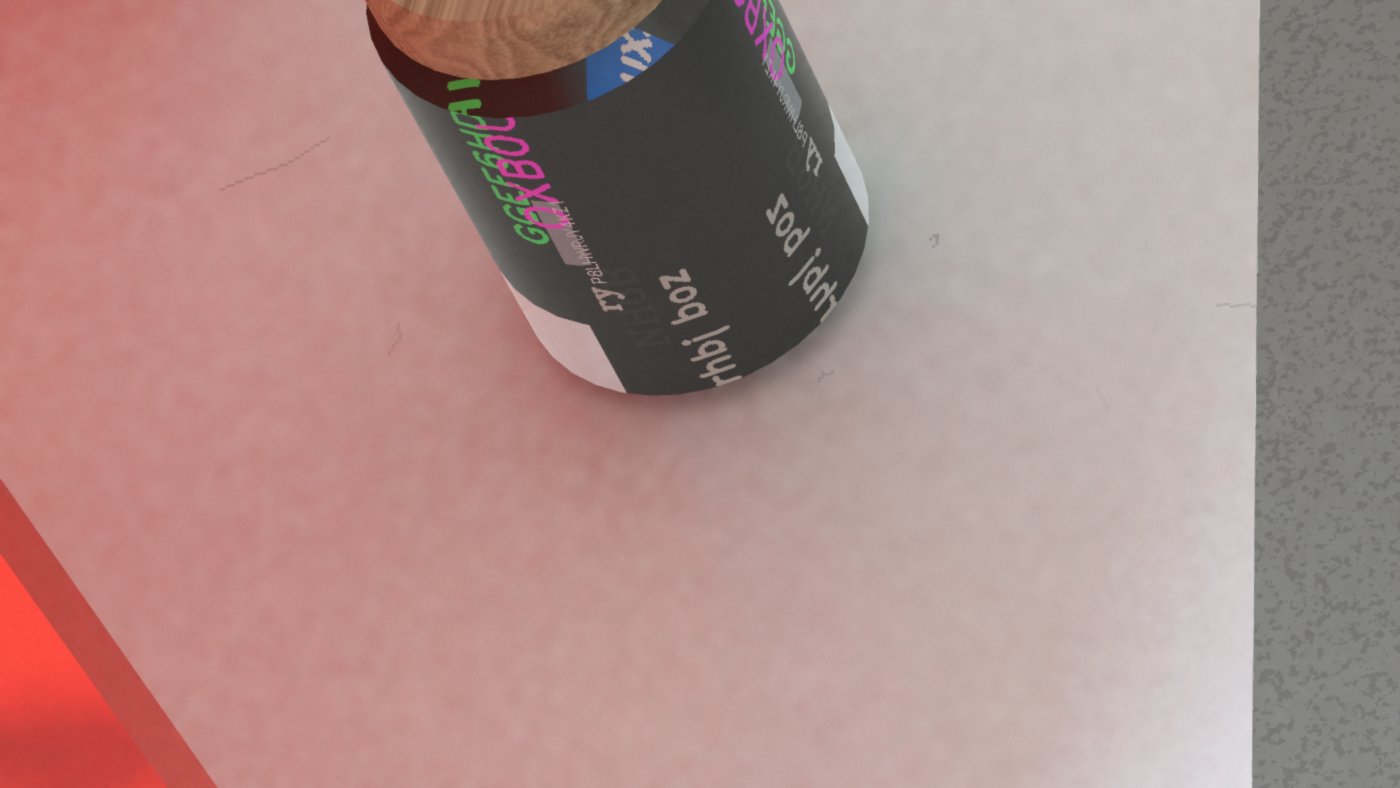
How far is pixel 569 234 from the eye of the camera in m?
1.052

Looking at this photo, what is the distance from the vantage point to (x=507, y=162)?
1.038m

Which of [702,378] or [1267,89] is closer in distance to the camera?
[702,378]

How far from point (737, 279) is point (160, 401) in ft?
0.401

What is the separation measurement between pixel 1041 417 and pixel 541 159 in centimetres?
9.9

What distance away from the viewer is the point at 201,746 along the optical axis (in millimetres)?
1084

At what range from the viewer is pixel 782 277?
1074mm

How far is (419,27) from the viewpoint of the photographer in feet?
3.342

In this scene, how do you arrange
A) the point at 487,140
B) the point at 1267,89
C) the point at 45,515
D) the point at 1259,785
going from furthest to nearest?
the point at 1267,89 > the point at 1259,785 > the point at 45,515 > the point at 487,140

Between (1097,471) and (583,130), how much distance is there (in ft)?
0.348

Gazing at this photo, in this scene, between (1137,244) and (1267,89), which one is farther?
(1267,89)

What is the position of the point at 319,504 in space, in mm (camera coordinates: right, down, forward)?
(-66, 19, 1106)

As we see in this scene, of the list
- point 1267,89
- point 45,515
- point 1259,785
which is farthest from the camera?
point 1267,89

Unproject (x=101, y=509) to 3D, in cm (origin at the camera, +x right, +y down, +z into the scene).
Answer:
(-10.6, 2.0, 112.0)

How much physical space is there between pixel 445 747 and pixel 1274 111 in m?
0.839

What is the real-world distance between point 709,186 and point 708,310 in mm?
29

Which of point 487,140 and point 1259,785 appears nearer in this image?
point 487,140

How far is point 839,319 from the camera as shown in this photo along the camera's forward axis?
1094 mm

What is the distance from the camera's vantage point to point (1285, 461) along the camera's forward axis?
179.4 centimetres

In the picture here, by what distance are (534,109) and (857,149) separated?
0.105m

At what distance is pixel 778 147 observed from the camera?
105.8cm

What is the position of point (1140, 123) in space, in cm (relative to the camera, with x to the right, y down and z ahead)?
(7.6, -4.7, 109.8)

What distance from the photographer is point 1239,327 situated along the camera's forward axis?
1067mm
